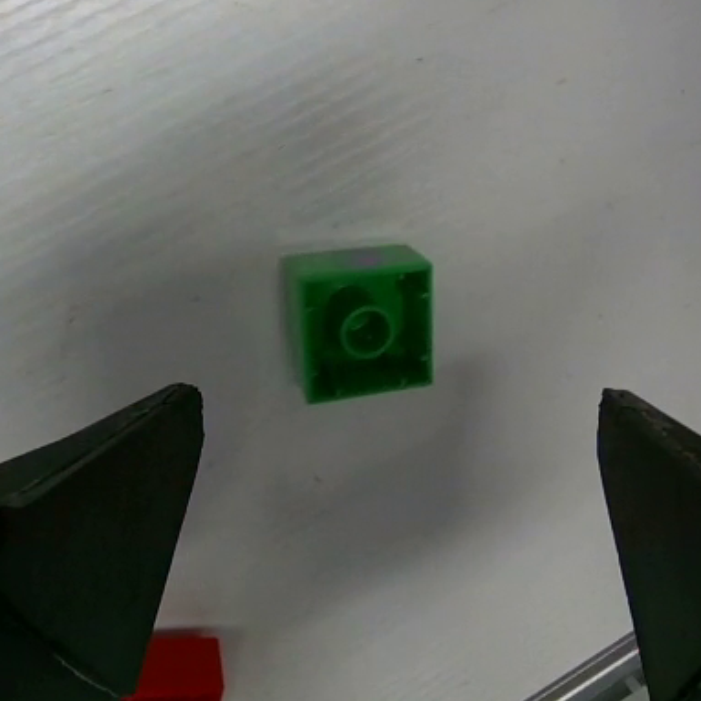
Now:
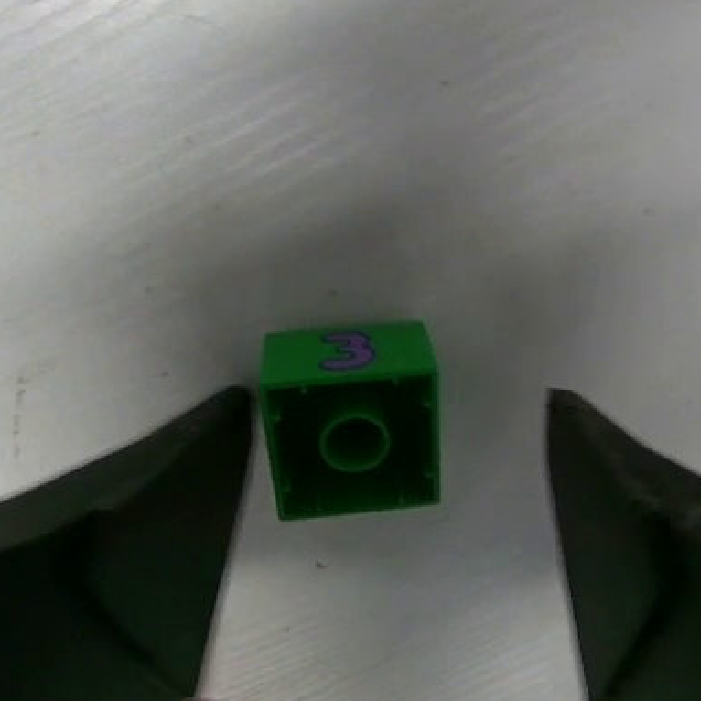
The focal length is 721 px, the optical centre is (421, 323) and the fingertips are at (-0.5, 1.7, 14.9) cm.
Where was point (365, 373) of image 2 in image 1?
[377, 270]
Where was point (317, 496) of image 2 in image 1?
[336, 382]
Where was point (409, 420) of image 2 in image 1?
[407, 313]
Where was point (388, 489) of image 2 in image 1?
[391, 374]
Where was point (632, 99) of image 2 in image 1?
[543, 75]
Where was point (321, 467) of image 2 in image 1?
[341, 355]
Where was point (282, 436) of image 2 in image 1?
[312, 327]
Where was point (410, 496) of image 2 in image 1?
[409, 378]
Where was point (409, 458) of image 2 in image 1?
[407, 346]
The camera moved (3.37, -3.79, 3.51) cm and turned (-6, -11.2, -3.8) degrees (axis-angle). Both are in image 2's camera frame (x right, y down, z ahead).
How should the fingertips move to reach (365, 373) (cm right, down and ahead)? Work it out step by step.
Same point in image 1: (377, 270)
Lens distortion: small
With the camera's turn undone = (377, 270) rotated by (6, 11.2, 3.8) degrees = (525, 194)
Shift in y = 194 - 373 = -179 px
Pixels from centre = 194 - 323 = -129 px
Depth = (focal length * move down - pixels from centre * move ahead) / shift = (721 * (-3.79) - (-129) * 3.51) / (-179) = (-2732.59 - (-452.79)) / (-179) = -2279.8 / (-179) = 12.7 cm
Right of the camera = (x - centre x) * depth / focal length = (365 - 421) * 12.7 / 721 = -1.0 cm
Down from the camera = (y - centre y) * depth / focal length = (373 - 323) * 12.7 / 721 = 0.9 cm
Offset = (right, down, depth) - fingertips = (-1.0, 0.9, 12.7) - (-0.5, 1.7, 14.9) = (-0.5, -0.8, -2.2) cm
Between the fingers? no
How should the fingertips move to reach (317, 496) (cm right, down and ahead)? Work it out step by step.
Same point in image 1: (336, 382)
Lens distortion: small
With the camera's turn undone = (336, 382) rotated by (6, 11.2, 3.8) degrees = (476, 305)
Shift in y = 305 - 496 = -191 px
Pixels from centre = 305 - 323 = -18 px
Depth = (focal length * move down - pixels from centre * move ahead) / shift = (721 * (-3.79) - (-18) * 3.51) / (-191) = (-2732.59 - (-63.18)) / (-191) = -2669.41 / (-191) = 14.0 cm
Right of the camera = (x - centre x) * depth / focal length = (317 - 421) * 14.0 / 721 = -2.0 cm
Down from the camera = (y - centre y) * depth / focal length = (496 - 323) * 14.0 / 721 = 3.4 cm
Offset = (right, down, depth) - fingertips = (-2.0, 3.4, 14.0) - (-0.5, 1.7, 14.9) = (-1.5, 1.7, -0.9) cm
Between the fingers? yes
